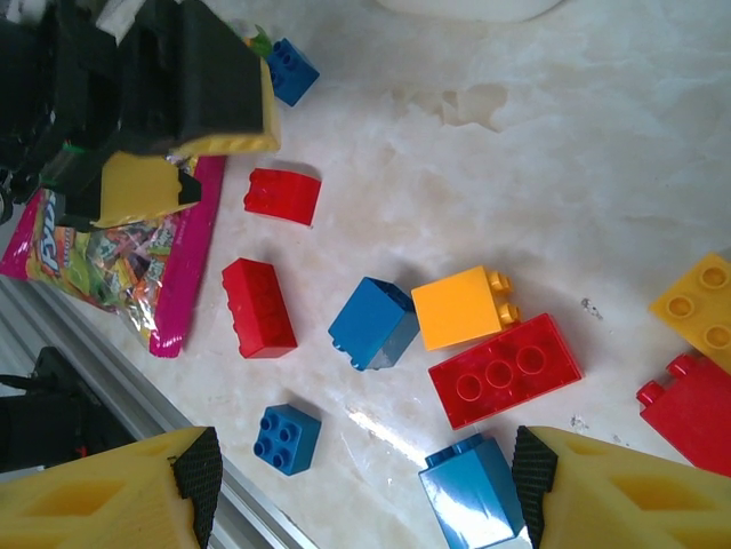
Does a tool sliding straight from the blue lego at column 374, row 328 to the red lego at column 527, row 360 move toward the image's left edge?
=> no
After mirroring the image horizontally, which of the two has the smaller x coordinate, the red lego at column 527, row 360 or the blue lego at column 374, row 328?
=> the red lego
